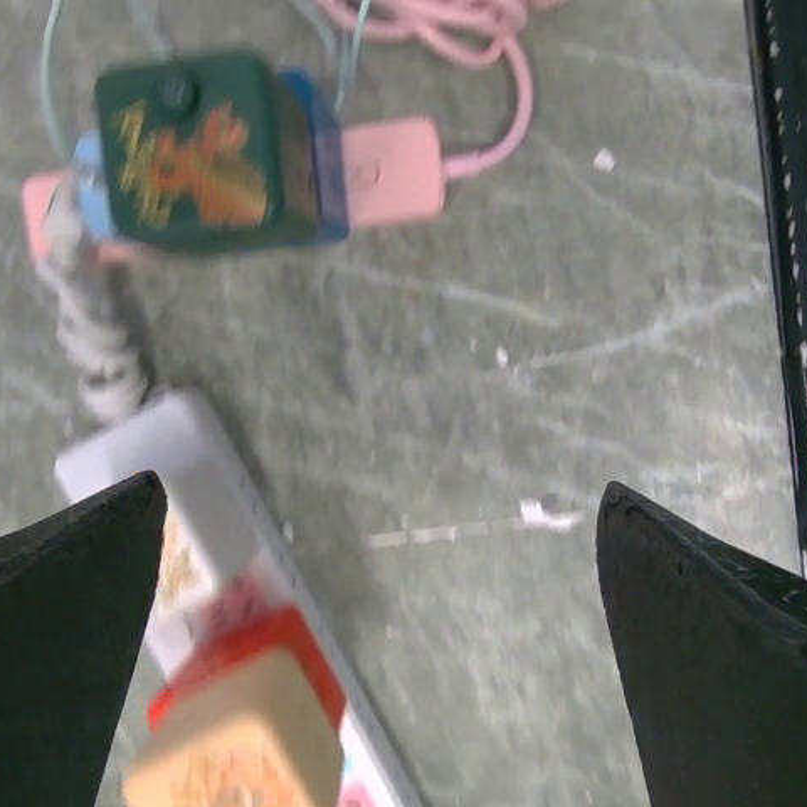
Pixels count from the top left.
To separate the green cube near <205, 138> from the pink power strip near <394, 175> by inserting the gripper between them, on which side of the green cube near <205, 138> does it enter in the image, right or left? right
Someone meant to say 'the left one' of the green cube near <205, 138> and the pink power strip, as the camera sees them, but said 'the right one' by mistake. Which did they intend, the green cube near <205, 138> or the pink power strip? the green cube
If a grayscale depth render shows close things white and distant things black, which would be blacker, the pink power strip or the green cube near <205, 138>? the pink power strip
